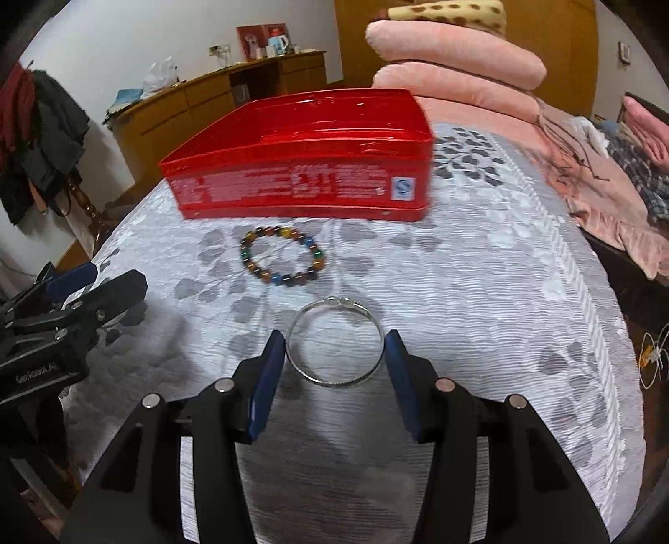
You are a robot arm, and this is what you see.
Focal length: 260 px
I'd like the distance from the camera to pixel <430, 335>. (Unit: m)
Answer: 0.131 m
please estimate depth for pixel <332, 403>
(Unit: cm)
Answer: 11.3 cm
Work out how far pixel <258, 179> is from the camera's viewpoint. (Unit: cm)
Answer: 18.6 cm
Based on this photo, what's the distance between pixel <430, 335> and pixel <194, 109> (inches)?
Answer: 70.5 in
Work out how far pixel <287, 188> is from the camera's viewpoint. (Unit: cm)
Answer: 19.0 cm
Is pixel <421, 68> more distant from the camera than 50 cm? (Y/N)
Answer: Y
